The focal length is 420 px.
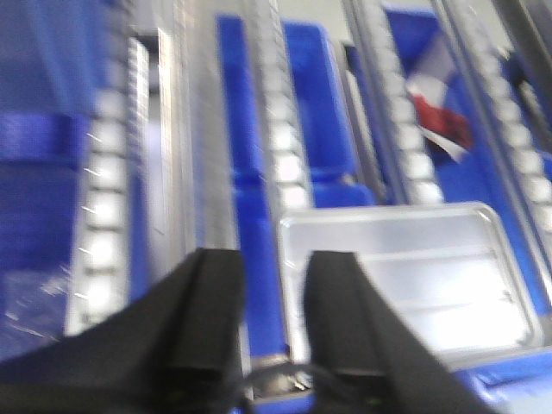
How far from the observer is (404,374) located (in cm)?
7.0

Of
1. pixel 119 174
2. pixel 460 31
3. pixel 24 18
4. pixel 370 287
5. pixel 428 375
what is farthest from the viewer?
pixel 460 31

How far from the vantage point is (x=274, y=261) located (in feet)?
1.123

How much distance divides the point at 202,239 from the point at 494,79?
428 millimetres

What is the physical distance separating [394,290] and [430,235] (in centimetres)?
6.8

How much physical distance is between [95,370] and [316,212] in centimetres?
31.6

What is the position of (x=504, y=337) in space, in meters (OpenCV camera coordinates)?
(0.191, 0.121, 0.345)

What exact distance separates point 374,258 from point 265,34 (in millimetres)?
297

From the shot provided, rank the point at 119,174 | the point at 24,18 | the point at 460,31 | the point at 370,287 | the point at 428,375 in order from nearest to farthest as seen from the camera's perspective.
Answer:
the point at 428,375
the point at 370,287
the point at 24,18
the point at 119,174
the point at 460,31

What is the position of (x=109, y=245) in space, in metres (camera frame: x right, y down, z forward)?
(-0.128, 0.047, 0.350)

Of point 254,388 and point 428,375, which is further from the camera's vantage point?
point 254,388

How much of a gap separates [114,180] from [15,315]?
45.8 cm

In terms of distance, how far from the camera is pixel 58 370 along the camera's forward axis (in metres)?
0.060

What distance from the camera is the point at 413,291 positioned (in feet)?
1.131

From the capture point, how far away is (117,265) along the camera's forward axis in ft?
1.128

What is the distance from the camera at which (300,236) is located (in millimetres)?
356

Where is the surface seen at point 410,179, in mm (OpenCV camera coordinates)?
(147, -8, 433)

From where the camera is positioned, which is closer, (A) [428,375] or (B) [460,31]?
(A) [428,375]

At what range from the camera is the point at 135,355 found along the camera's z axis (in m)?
0.069

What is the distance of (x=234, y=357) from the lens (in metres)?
0.085

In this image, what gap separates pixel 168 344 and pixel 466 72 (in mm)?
591

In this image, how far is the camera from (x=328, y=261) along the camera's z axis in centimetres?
11.1
